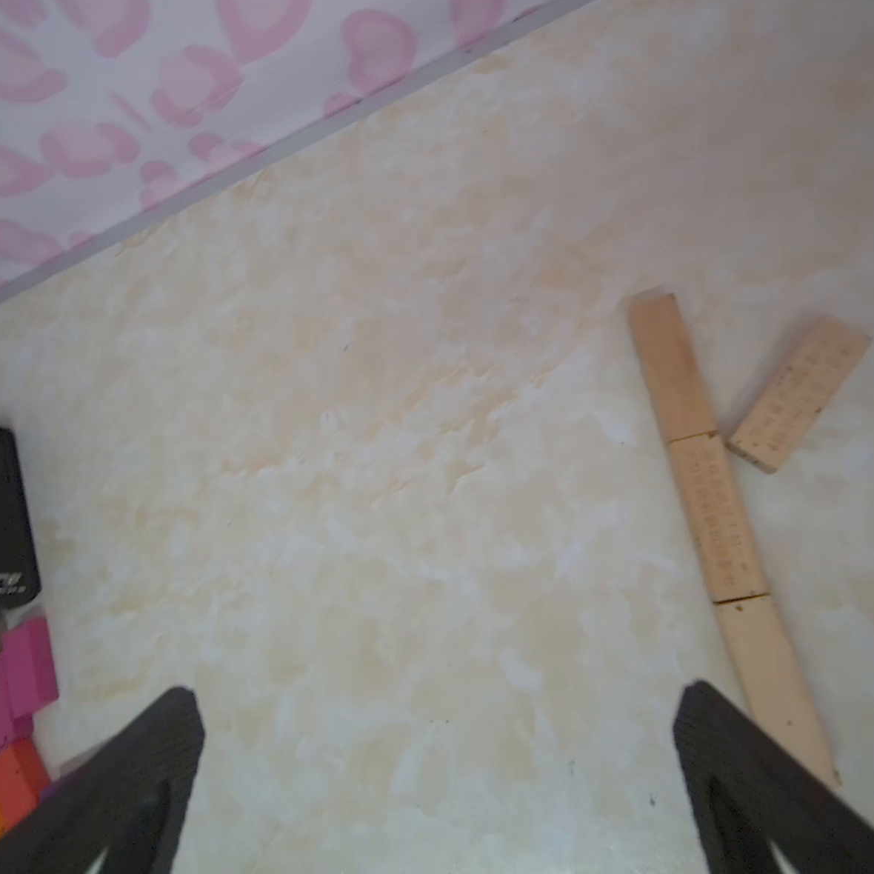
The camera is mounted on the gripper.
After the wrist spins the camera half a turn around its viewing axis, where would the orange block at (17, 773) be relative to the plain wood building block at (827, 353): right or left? Right
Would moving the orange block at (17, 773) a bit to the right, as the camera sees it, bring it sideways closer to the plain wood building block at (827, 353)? Yes
